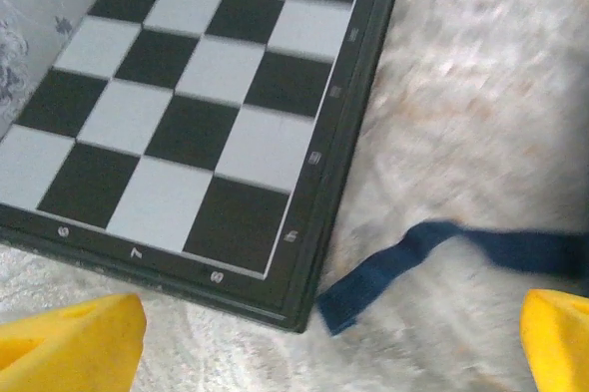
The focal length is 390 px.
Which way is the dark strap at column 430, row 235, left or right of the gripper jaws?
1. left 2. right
2.
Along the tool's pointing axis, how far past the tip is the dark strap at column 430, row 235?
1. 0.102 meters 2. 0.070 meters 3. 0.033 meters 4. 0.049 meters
1.
